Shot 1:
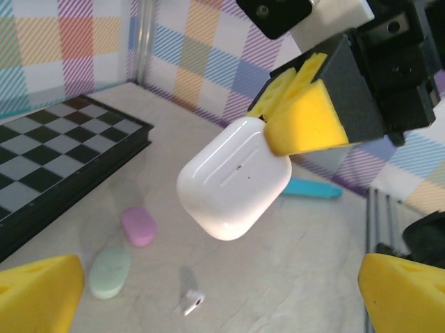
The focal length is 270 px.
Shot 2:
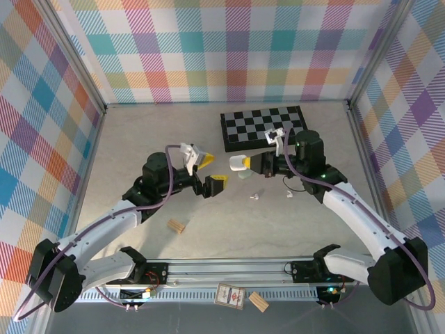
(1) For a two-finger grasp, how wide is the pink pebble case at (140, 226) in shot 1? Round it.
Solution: roughly 0.04 metres
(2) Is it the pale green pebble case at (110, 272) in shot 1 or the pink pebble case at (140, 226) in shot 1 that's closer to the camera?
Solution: the pale green pebble case
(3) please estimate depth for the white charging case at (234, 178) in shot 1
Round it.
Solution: roughly 0.12 metres
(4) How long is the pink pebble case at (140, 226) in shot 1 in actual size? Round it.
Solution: roughly 0.06 metres
